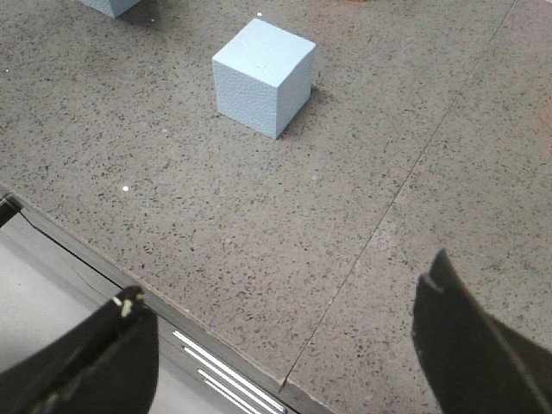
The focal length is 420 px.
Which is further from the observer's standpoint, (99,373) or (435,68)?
(435,68)

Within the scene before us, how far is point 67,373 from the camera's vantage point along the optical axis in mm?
74

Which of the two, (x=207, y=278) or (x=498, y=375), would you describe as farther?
(x=207, y=278)

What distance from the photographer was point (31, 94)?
0.379 metres

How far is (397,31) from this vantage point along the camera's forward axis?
442 mm

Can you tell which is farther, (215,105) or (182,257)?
(215,105)

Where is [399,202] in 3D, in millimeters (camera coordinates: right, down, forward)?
(98, 4, 330)

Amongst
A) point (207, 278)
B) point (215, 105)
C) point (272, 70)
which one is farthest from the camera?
point (215, 105)

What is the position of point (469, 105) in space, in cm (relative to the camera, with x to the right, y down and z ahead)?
(17.8, -8.3, 38.8)

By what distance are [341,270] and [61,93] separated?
28.9cm

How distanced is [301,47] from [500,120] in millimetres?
192

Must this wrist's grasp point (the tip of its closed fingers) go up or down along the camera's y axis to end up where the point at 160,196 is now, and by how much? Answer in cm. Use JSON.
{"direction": "up", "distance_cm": 3.3}

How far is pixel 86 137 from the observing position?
0.355m

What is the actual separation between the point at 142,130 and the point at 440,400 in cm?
31.8

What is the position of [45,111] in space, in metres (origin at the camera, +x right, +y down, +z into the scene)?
(-0.196, -0.073, 0.369)

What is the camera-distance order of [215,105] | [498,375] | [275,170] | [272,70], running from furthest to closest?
[215,105], [275,170], [272,70], [498,375]

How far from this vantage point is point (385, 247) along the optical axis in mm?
309

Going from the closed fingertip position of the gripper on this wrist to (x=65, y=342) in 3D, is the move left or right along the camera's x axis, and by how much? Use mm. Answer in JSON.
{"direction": "left", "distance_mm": 44}

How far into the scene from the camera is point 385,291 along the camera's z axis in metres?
0.291

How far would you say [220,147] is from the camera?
0.354 metres

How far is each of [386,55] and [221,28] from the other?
6.65 inches

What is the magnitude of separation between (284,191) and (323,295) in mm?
87

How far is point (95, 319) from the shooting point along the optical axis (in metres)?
0.093

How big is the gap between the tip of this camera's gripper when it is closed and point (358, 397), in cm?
17.1

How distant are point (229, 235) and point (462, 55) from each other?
0.983ft

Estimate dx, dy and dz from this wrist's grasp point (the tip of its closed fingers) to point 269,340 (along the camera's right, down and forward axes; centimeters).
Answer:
(-0.5, 5.9, 15.5)

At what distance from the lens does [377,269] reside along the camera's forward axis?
0.983 ft
